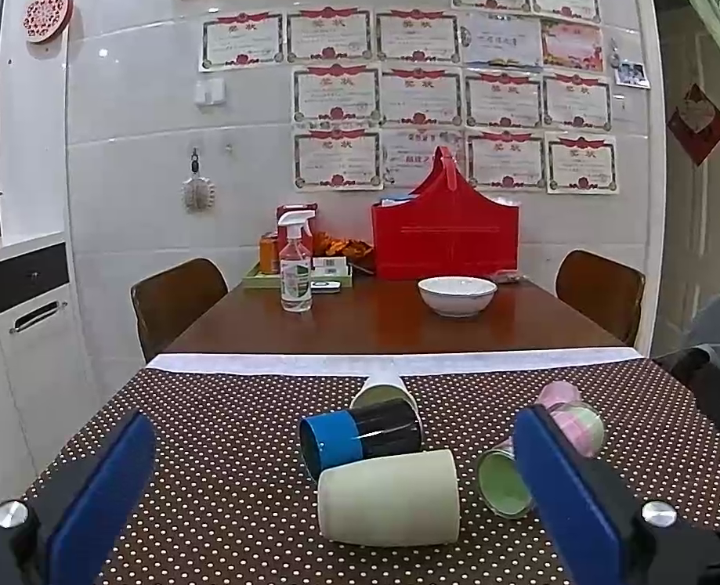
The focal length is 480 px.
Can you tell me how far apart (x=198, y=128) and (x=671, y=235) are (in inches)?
96.72

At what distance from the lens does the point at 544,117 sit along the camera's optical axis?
1447 mm

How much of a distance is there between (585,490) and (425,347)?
0.74 m

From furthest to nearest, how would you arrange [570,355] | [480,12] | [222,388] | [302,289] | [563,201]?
[563,201]
[480,12]
[302,289]
[570,355]
[222,388]

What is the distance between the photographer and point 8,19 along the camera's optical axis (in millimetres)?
1271

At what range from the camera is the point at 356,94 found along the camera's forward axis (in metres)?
1.43

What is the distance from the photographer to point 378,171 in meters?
1.49

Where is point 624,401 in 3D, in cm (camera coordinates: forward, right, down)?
(57.9, 36.3, 14.9)

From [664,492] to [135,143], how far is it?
1657 mm

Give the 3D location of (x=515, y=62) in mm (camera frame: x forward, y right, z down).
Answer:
(1403, 522, -750)

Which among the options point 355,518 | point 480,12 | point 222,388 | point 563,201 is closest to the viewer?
point 355,518

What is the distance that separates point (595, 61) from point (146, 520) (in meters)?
1.76

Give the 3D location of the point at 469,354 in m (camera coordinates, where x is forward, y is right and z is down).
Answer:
(0.776, 0.180, 0.101)

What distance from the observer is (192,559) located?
330mm

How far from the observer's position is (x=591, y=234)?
154.3cm

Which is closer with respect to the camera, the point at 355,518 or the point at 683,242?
the point at 355,518

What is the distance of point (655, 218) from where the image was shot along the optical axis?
5.018 ft

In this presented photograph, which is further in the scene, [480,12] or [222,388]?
[480,12]

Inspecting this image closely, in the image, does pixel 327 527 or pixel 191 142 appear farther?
pixel 191 142

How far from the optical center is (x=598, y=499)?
0.08 metres

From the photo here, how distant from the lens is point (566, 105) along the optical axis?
1436 millimetres

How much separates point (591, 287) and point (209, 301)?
1.03m

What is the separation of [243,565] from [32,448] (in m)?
1.32
